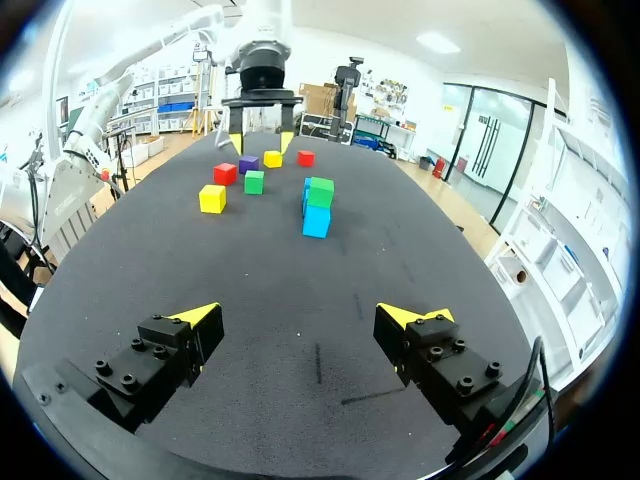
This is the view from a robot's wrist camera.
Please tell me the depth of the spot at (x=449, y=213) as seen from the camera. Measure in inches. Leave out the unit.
94.8

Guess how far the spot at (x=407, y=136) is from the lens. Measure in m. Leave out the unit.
4.202

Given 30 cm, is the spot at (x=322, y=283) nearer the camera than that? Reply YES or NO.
YES

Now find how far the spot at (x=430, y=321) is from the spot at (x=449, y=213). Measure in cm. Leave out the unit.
304.3

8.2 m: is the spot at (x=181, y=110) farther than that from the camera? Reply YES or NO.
NO

